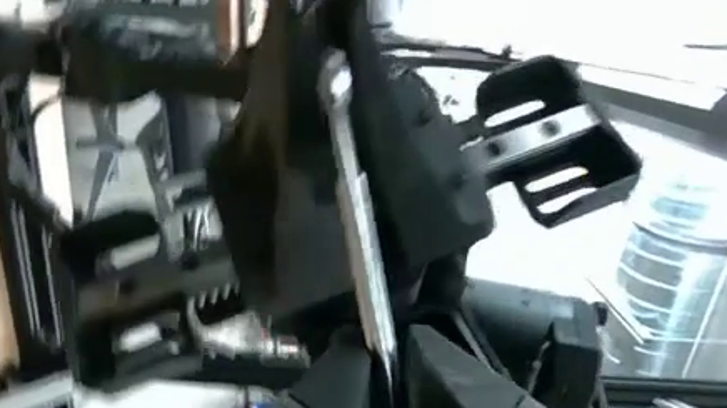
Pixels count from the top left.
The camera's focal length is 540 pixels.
Operator: Should the hand be moved left or right to match up with the silver wrench at <335, 77>?
Robot: Left, as far as I can tell.
Operator: how far do the fingers have to go forward to get to the silver wrench at <335, 77>
Use centimetres.
Robot: I'd say 1.8 cm.
Operator: Does pointing the jaws straight at the silver wrench at <335, 77> require an upward or a downward shift in the gripper camera image?
Robot: It's up.
